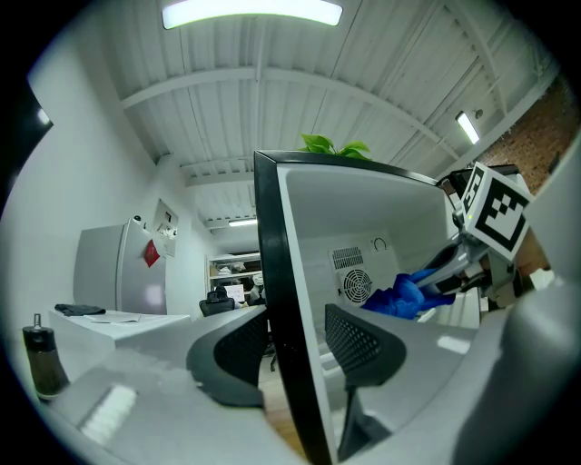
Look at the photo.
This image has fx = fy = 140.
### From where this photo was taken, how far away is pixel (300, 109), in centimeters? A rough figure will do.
About 134 centimeters.

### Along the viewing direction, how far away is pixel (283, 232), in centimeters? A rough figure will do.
Estimated at 10 centimeters.

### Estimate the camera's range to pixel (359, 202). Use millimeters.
The camera is 210 millimeters from pixel (359, 202).

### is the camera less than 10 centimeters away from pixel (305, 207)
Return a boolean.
False

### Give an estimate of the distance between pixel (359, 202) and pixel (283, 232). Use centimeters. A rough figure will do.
It's about 16 centimeters.

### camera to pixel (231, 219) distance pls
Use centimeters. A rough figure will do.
The depth is 362 centimeters.

